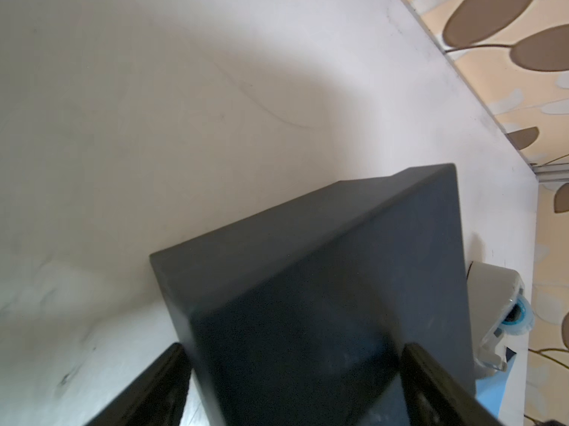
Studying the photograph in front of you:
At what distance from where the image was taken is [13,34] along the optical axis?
95 millimetres

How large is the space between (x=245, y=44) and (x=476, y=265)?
1.193ft

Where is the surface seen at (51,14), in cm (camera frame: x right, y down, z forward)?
(-8.9, -7.1, 10.1)

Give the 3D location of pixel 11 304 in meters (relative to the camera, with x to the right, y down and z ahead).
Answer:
(-0.098, 0.031, 0.095)

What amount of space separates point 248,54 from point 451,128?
26.1 cm

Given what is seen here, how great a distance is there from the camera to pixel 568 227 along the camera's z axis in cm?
55.2

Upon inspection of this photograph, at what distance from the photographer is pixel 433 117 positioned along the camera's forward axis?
265 millimetres

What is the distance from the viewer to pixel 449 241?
0.124m

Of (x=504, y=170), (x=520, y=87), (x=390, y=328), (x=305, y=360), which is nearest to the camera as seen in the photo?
(x=305, y=360)

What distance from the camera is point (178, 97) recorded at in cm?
12.6

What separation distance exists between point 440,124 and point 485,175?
15.3 centimetres

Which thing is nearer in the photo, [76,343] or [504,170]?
[76,343]

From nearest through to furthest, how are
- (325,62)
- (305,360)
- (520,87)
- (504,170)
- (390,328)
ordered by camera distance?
(305,360) < (390,328) < (325,62) < (520,87) < (504,170)

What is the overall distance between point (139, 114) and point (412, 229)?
0.428 feet

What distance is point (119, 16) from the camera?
11.3cm

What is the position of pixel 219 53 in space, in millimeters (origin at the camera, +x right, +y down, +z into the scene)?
(-35, -80, 137)

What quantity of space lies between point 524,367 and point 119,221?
77.1 cm

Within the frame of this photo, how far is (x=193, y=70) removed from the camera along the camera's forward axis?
130 millimetres

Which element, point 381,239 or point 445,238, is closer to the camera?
point 381,239

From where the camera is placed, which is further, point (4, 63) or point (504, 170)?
point (504, 170)

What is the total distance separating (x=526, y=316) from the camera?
278 mm

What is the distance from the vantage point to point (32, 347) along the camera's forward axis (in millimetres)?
98

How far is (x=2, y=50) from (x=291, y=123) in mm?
124
